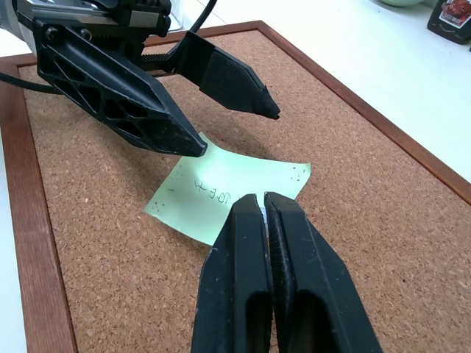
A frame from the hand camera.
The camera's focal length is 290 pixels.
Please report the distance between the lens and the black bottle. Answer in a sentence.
The camera is 40.2 cm from the black bottle.
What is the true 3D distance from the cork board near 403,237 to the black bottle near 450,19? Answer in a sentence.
I'd say 39.3 cm.
